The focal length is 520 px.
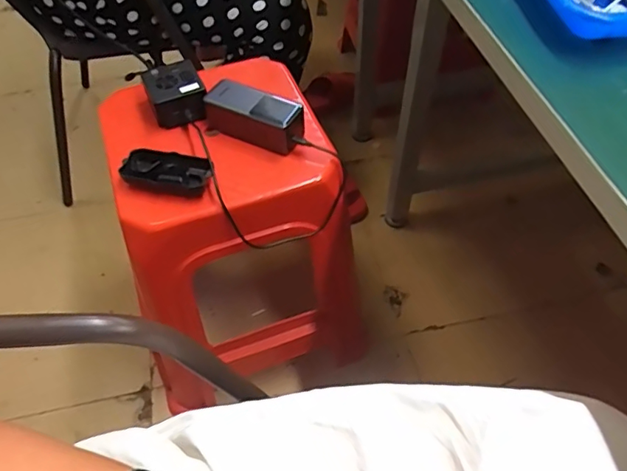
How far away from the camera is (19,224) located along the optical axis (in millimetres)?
1282

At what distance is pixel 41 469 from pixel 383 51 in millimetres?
1167

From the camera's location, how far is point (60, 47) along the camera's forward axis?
109.5cm

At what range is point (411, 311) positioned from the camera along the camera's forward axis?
42.67 inches

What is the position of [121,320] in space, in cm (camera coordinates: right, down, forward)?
(-15.2, 6.7, 40.8)

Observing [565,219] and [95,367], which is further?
[565,219]

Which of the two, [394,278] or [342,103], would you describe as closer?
[394,278]

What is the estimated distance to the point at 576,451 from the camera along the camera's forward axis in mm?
301

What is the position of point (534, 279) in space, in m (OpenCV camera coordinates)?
(0.497, 0.099, 1.165)

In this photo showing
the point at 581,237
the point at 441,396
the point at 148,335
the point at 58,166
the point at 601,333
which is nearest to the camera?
the point at 441,396

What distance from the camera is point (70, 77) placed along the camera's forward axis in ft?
5.184

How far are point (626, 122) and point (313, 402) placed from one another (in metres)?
0.288

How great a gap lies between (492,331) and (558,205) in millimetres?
393

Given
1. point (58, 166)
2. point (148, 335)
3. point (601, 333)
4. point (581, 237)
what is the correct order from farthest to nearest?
1. point (58, 166)
2. point (581, 237)
3. point (601, 333)
4. point (148, 335)

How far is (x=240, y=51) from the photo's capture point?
102.6cm

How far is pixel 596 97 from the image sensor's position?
0.344 metres

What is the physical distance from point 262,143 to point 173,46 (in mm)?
465

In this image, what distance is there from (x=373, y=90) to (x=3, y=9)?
1.629m

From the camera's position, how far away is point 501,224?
1.247 meters

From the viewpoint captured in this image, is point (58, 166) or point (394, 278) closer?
point (394, 278)

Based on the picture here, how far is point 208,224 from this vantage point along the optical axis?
649mm

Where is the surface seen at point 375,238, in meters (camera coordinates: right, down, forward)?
(0.146, 0.008, 1.213)

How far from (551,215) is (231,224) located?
0.879m
